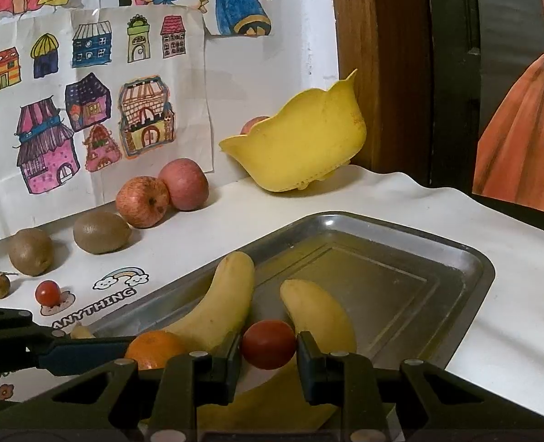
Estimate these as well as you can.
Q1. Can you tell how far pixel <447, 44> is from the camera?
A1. It's 57 centimetres away.

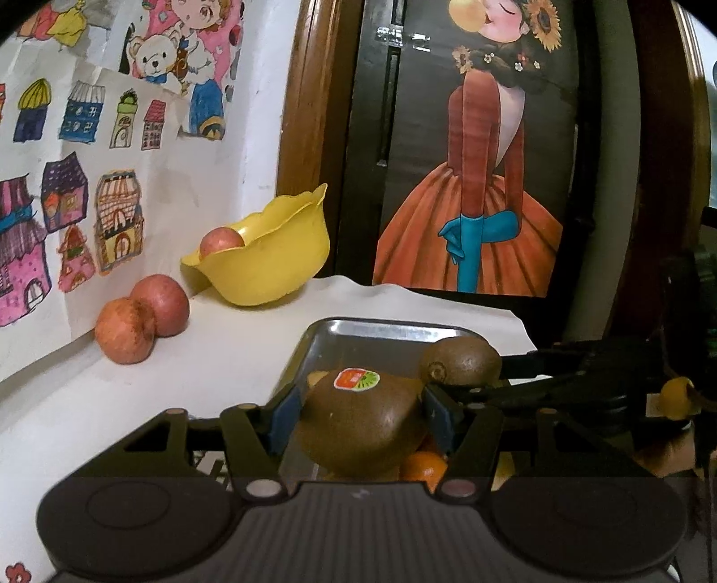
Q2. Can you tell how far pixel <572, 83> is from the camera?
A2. It's 71 centimetres away.

